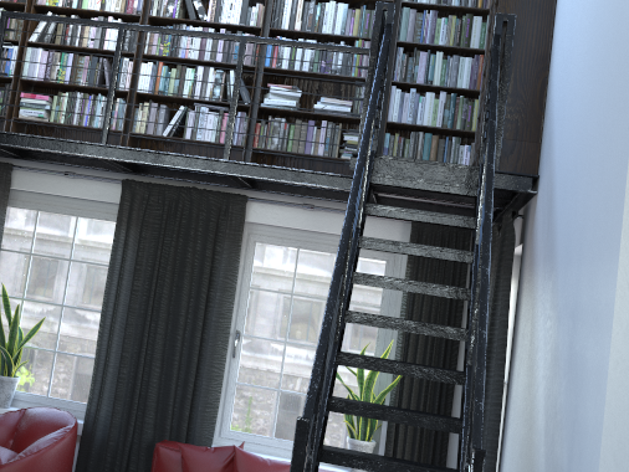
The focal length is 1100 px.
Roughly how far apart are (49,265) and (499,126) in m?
3.90

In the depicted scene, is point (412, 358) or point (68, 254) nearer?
point (412, 358)

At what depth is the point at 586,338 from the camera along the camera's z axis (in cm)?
365

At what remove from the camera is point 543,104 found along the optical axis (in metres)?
5.84

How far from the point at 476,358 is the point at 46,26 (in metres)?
5.02

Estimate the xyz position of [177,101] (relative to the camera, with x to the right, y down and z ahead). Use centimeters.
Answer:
(-100, -98, 794)

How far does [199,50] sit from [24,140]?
1328 mm

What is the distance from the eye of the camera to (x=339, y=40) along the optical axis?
7.84 meters

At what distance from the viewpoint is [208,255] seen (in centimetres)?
785

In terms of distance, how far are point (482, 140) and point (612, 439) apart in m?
2.82

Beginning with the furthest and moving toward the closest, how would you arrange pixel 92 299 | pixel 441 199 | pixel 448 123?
pixel 92 299 → pixel 448 123 → pixel 441 199

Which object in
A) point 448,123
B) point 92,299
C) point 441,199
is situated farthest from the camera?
point 92,299

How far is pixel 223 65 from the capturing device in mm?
7835

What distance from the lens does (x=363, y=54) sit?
23.1 ft

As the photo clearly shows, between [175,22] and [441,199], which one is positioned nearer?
[441,199]

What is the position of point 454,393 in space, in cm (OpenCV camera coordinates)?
(93, 105, 778)

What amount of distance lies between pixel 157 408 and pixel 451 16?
3426 mm

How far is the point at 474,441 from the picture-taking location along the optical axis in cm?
381

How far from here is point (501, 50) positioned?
5.88 meters

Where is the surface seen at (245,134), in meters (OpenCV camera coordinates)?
(-0.48, -0.71, 7.74)

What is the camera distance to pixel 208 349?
781cm

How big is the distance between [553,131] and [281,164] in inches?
117

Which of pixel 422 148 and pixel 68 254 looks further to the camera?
pixel 68 254
